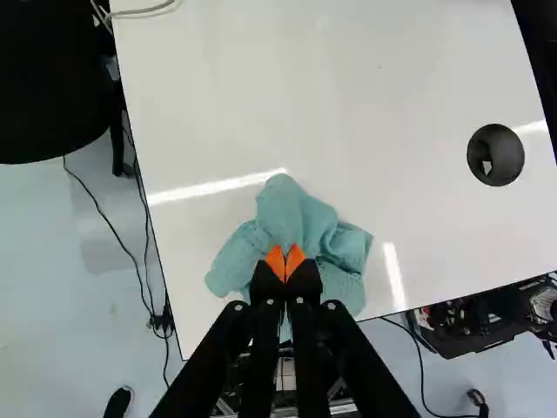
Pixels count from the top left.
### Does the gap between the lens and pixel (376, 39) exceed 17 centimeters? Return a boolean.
true

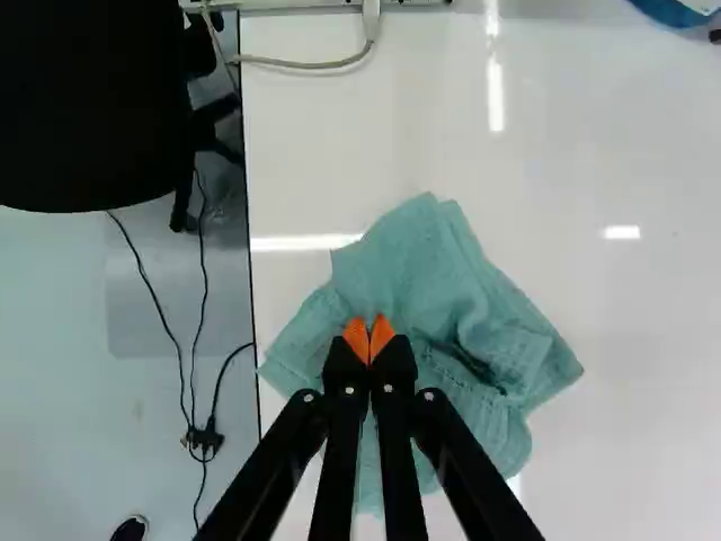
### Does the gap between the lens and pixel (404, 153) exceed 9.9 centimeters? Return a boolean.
true

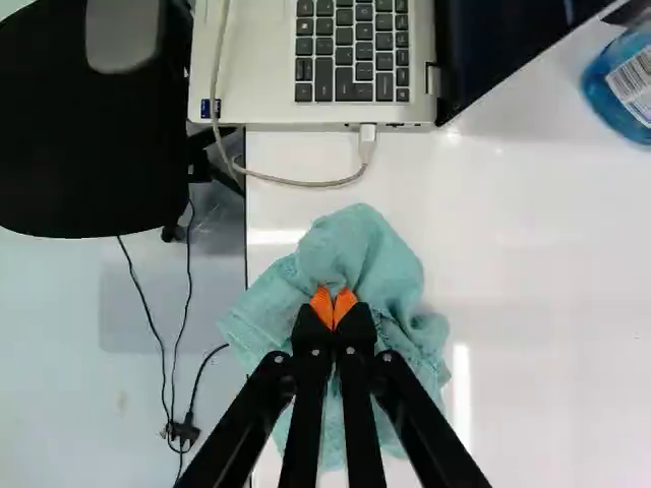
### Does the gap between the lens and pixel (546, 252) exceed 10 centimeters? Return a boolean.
true

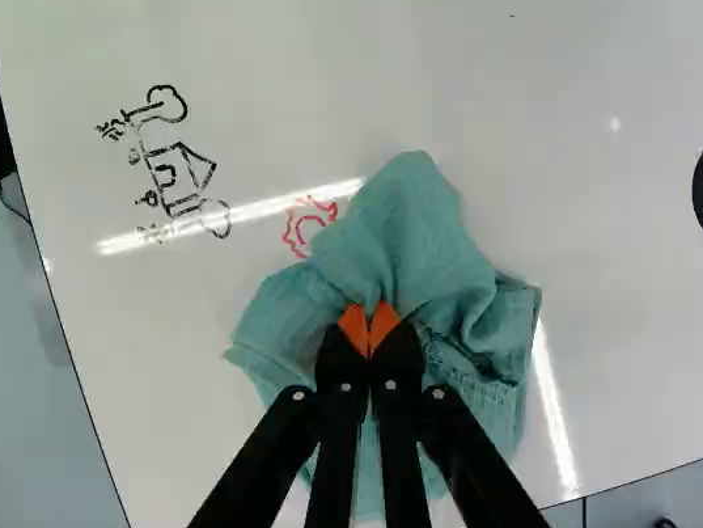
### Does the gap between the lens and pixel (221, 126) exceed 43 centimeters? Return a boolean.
false

